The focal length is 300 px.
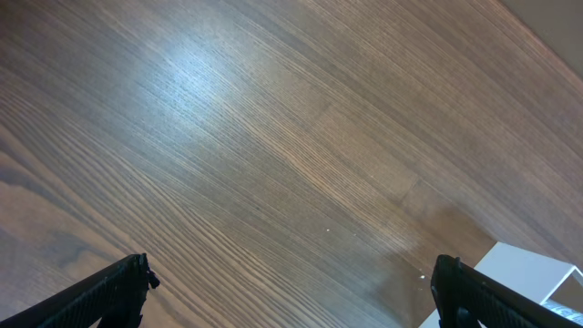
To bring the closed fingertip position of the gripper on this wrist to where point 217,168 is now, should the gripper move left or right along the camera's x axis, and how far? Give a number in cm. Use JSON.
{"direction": "left", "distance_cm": 9.6}

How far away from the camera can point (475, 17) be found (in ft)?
1.41

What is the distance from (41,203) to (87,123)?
0.11m

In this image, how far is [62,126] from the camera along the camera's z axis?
35.9cm

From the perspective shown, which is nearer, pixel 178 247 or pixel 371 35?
pixel 178 247

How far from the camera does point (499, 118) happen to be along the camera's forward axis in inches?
17.02

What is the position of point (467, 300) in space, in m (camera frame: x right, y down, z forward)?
(0.046, 0.035, 0.076)

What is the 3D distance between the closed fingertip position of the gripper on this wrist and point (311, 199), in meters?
0.30

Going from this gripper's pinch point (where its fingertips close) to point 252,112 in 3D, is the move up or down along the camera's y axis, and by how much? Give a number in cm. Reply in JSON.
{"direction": "up", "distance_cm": 10.2}

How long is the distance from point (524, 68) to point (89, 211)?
0.64 meters

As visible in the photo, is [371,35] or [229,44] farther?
[371,35]

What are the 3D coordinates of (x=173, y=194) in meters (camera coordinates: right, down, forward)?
(-0.151, 0.038, 0.375)

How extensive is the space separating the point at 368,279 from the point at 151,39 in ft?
1.40

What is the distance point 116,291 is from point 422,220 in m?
0.41

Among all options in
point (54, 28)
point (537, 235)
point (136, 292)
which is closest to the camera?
point (136, 292)

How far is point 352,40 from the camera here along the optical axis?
405 mm

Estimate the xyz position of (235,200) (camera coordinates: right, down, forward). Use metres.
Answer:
(-0.074, 0.047, 0.384)

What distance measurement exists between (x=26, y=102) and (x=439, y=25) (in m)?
0.55

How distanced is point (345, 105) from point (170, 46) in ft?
0.79

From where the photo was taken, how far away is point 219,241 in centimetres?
38.2

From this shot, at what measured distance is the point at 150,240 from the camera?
1.218 feet

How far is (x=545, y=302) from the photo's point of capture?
0.34m

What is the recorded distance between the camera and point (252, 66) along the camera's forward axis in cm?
38.8

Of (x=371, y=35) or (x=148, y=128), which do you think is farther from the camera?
(x=371, y=35)

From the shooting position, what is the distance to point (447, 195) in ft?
1.38

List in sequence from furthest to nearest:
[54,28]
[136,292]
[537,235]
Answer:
[537,235], [54,28], [136,292]

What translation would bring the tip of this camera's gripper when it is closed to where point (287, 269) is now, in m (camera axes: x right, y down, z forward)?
(-0.005, 0.105, 0.297)
